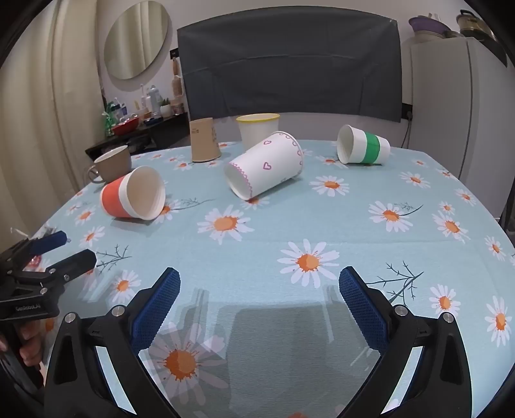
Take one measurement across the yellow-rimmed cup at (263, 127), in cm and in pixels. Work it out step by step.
Actual span ≈ 6.2 cm
Edges: (240, 134), (278, 124)
Span in the image = sqrt((278 - 240)^2 + (134 - 124)^2) = 39 px
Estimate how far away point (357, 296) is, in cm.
8.4
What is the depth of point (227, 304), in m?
0.14
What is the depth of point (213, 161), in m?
0.39
